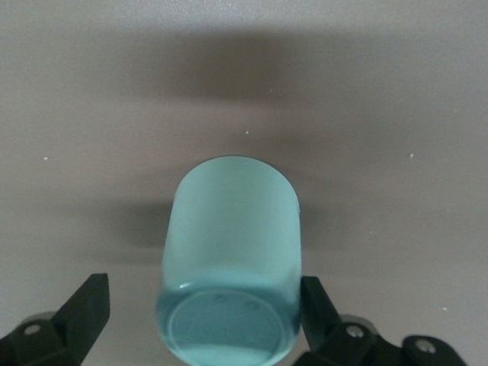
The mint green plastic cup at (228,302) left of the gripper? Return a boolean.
False
